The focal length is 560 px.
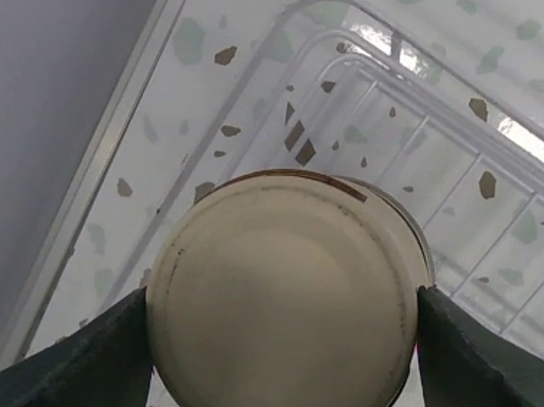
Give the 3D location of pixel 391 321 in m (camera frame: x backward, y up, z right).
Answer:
(-0.123, -0.026, 0.027)

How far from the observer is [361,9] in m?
0.274

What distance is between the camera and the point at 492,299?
11.04 inches

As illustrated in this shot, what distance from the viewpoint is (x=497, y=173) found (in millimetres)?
270

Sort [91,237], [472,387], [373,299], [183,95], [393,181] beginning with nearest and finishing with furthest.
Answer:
1. [472,387]
2. [373,299]
3. [393,181]
4. [183,95]
5. [91,237]

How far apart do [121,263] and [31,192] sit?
6.4cm

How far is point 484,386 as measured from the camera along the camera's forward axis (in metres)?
0.082

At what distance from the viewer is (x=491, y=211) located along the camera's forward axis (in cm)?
27.3

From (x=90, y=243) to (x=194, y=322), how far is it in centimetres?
22.2

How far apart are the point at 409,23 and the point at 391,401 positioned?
19.9 centimetres

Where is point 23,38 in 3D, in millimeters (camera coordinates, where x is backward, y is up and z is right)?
(-265, 75, -112)

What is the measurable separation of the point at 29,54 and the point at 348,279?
8.56 inches

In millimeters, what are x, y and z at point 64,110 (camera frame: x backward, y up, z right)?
(-314, 50, -112)

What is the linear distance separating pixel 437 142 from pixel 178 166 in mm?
139

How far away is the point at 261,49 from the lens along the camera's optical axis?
0.290m

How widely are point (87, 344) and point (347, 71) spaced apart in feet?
0.683

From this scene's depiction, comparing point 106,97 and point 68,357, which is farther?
point 106,97

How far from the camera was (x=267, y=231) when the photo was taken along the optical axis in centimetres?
12.7

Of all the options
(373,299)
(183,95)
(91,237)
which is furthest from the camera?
(91,237)

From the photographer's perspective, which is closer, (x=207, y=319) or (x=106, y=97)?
(x=207, y=319)

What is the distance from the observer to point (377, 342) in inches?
4.88

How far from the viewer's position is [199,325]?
130 mm

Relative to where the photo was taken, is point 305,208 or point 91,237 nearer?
point 305,208
